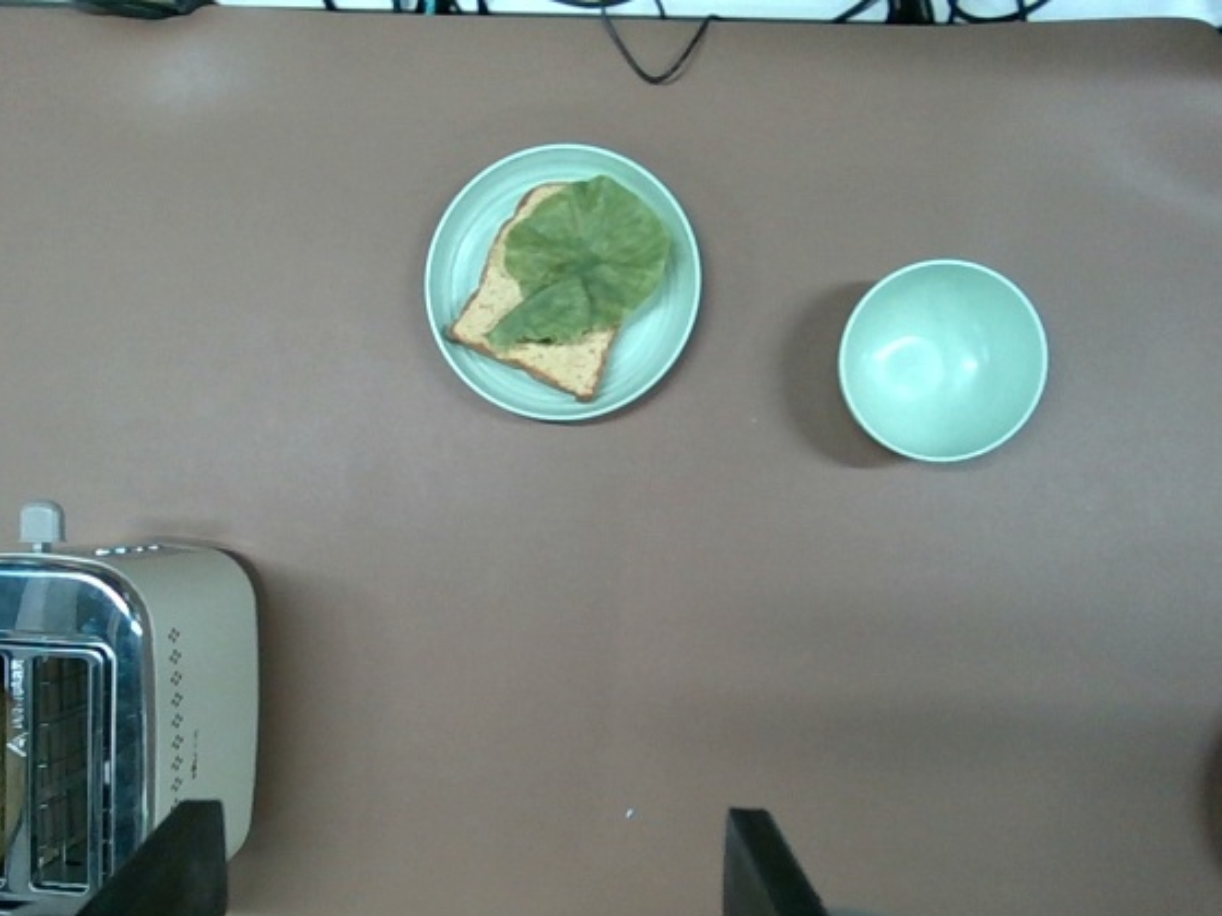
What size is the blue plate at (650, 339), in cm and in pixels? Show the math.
Actual size: about 20.2 cm
Opposite edges: (562, 145), (562, 420)
Apparent size = 420 - 145 = 275 px
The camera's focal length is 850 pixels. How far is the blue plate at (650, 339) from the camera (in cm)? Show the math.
Depth = focal length * actual size / apparent size = 850 * 20.2 / 275 = 62.4 cm
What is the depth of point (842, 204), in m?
0.620
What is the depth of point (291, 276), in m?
0.652
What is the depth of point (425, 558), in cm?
64.8
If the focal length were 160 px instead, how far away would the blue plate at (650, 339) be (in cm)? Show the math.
Depth = focal length * actual size / apparent size = 160 * 20.2 / 275 = 11.8 cm
